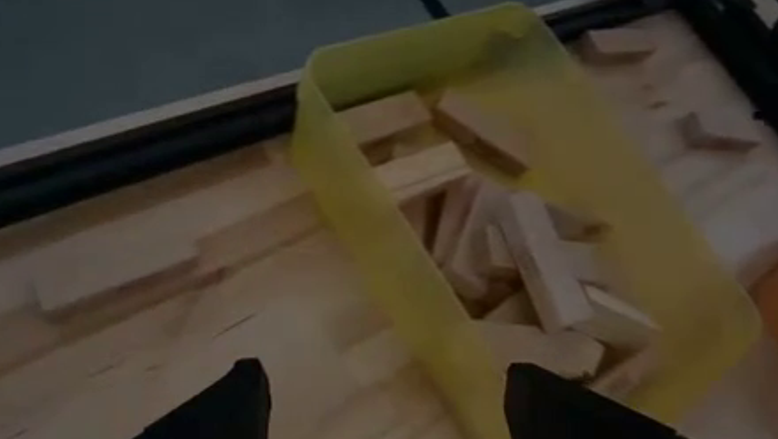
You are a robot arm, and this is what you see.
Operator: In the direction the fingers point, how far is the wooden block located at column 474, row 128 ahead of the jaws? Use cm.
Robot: Roughly 30.3 centimetres
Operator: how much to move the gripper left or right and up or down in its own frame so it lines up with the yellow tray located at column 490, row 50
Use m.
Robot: 0.090 metres to the right / 0.079 metres up
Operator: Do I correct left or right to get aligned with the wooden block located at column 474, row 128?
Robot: Right
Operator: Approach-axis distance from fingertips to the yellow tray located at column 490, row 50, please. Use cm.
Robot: Roughly 32.8 centimetres
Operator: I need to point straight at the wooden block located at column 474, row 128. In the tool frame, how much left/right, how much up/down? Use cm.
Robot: 7.7 centimetres to the right / 2.9 centimetres up
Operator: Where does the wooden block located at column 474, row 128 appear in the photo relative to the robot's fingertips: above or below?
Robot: Above
